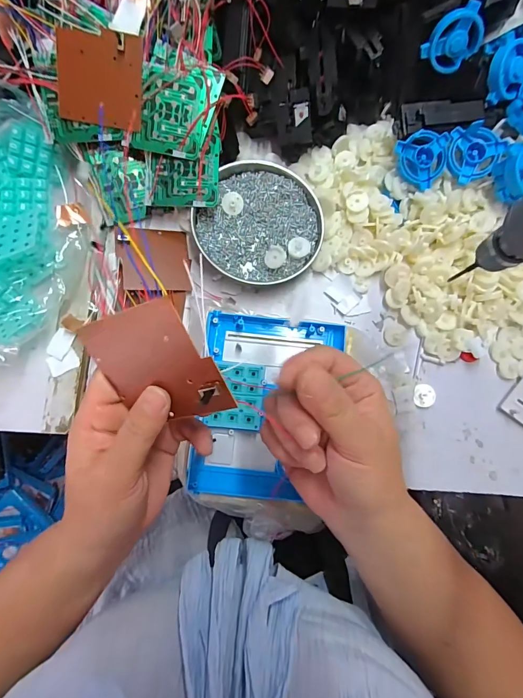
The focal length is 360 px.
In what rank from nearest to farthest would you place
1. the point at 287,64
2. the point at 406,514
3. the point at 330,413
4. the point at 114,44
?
1. the point at 330,413
2. the point at 406,514
3. the point at 114,44
4. the point at 287,64

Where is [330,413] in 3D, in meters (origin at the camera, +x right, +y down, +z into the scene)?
(0.035, 0.033, 0.183)

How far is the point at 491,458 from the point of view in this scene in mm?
372

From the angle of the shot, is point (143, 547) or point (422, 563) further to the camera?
point (143, 547)

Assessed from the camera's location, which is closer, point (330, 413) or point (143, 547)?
point (330, 413)

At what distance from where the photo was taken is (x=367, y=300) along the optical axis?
396 millimetres

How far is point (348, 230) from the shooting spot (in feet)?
1.29

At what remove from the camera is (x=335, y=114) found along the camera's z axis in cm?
39.3

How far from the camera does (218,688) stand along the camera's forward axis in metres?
0.18

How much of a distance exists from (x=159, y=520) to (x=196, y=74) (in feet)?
1.52

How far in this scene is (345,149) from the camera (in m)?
0.41

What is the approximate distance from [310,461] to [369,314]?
23.2 cm

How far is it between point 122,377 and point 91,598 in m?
0.17

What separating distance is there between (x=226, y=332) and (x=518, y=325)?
1.023ft

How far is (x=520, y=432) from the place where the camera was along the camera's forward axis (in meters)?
0.37

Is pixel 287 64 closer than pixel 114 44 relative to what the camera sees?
No

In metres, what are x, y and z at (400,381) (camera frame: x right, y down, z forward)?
(0.144, 0.034, 0.374)

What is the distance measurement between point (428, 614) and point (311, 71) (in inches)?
18.93

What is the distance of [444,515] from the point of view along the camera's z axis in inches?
27.35

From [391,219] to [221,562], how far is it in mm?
356

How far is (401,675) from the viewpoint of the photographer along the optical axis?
223 millimetres

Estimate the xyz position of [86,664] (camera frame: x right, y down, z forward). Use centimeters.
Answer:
(-9.8, 17.6, 20.0)

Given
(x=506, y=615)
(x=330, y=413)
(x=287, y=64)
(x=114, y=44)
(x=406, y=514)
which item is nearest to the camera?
(x=330, y=413)
